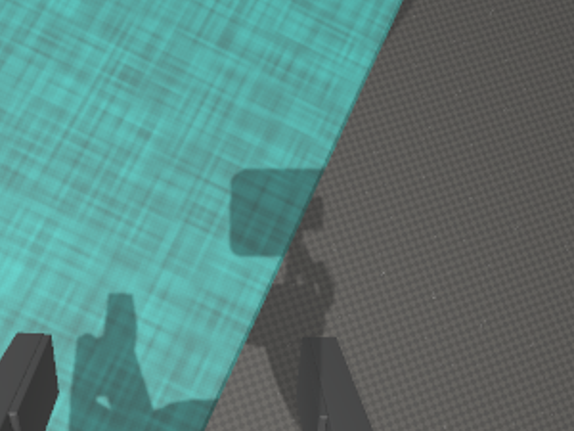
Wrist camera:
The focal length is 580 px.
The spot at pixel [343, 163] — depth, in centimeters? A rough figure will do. approximately 105 centimeters
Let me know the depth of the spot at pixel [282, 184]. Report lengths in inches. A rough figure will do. approximately 12 inches
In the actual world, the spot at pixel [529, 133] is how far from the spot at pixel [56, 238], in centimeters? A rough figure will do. approximately 105 centimeters
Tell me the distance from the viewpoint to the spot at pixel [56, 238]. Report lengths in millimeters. approximately 264 millimeters
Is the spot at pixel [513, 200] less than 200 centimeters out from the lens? yes
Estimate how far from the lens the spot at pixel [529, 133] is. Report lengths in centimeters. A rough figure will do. approximately 114 centimeters
